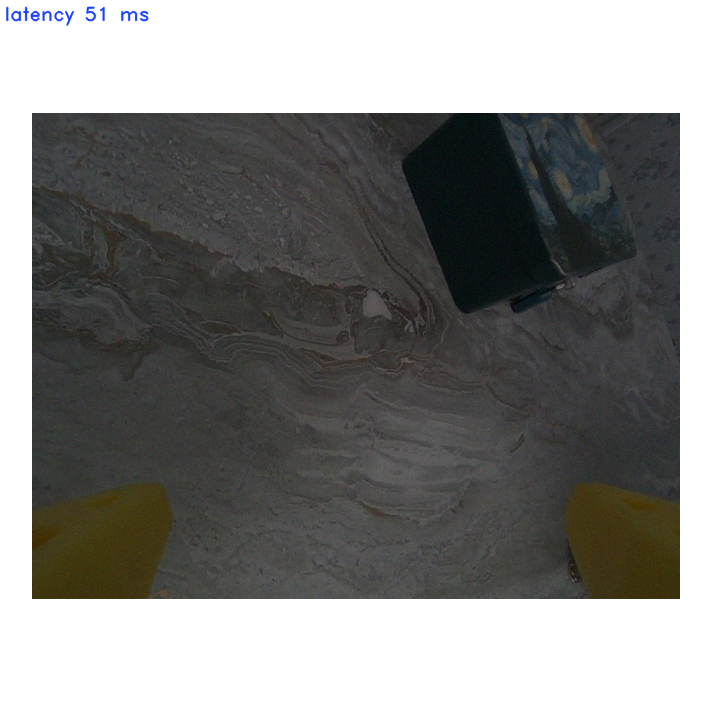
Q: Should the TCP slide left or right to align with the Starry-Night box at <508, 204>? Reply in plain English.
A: The Starry-Night box at <508, 204> lies to the gripper's right.
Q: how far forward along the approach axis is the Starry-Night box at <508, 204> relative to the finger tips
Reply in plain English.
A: Depth-wise, along the approach, the Starry-Night box at <508, 204> lies in front of the fingers by 0.183 m.
